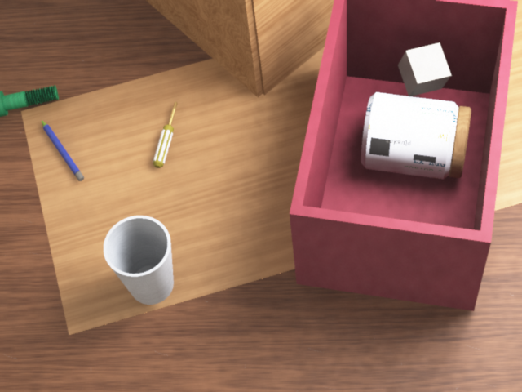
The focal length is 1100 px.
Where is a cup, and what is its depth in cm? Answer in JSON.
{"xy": [141, 255], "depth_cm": 125.6}
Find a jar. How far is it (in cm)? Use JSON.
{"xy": [415, 135], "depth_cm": 123.9}
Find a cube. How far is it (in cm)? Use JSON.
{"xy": [424, 69], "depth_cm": 124.1}
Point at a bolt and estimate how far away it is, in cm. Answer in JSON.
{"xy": [27, 99], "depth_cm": 137.9}
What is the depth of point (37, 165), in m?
1.357
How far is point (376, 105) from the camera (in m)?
1.254
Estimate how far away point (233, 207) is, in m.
1.309
